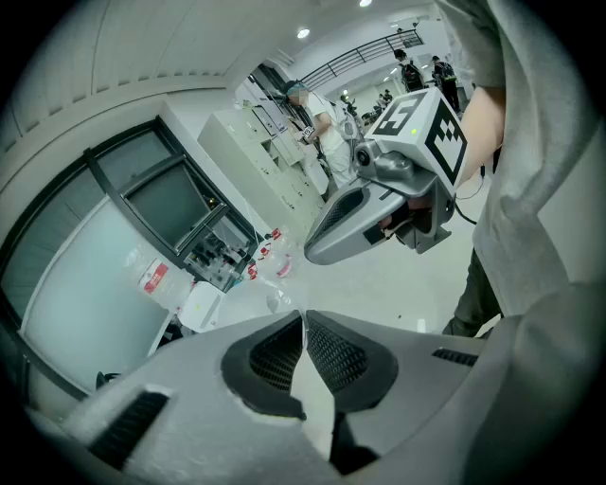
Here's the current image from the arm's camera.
Looking through the camera, the spot at pixel (271,143) is about 1.53 m away.
Looking through the camera, the spot at pixel (224,287) is about 1.56 m away.
Looking through the camera, the spot at pixel (373,212) is about 0.10 m away.
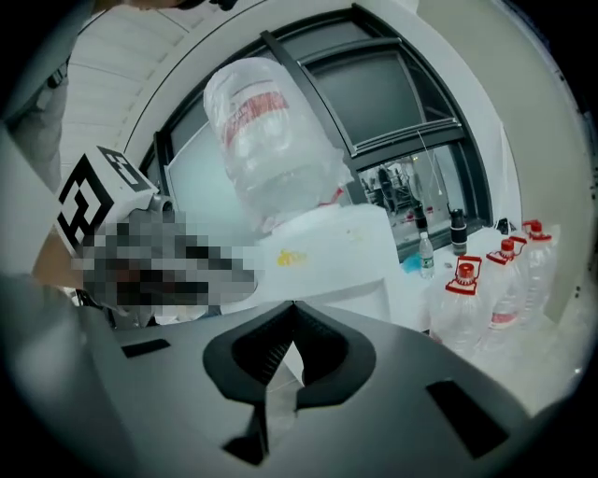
Looking through the camera, the spot at pixel (394,312) is about 0.19 m away.
Looking through the camera, the spot at pixel (394,137) is about 0.61 m away.
Looking through the camera, the spot at pixel (250,204) is about 0.30 m away.
